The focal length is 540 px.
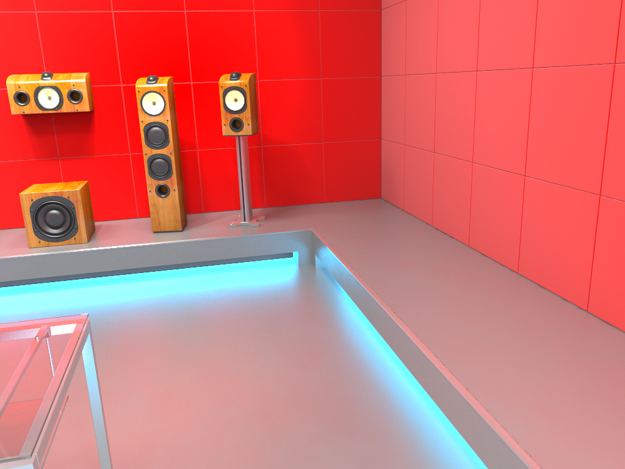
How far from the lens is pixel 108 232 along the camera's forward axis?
12.5 feet

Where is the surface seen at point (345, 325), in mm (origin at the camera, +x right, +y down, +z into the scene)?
(173, 472, 2817)

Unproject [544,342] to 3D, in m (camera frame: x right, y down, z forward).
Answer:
(0.87, 0.41, 2.03)

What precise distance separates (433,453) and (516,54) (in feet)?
6.11

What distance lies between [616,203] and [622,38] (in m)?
0.60

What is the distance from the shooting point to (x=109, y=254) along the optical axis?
3.45m

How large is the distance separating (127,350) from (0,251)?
1443 mm

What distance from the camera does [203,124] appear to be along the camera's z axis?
4.14 meters

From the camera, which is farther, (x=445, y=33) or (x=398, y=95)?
(x=398, y=95)

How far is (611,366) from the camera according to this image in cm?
186

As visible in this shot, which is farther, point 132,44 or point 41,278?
point 132,44

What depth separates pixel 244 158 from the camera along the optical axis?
12.4 feet

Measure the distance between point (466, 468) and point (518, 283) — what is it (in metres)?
1.14

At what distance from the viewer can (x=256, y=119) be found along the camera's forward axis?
3.81 metres

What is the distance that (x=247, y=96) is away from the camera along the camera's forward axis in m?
3.60

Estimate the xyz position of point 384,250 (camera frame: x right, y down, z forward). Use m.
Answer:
(0.43, 0.10, 3.20)

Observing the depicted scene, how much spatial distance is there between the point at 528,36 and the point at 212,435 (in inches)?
86.5

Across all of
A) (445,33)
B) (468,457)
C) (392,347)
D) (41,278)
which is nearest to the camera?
(468,457)

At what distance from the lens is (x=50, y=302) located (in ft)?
10.7

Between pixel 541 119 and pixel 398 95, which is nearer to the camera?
pixel 541 119

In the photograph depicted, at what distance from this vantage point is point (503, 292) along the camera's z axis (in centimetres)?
252

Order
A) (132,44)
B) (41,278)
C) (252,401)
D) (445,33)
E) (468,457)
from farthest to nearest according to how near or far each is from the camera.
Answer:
1. (132,44)
2. (41,278)
3. (445,33)
4. (252,401)
5. (468,457)

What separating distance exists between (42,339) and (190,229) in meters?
2.66
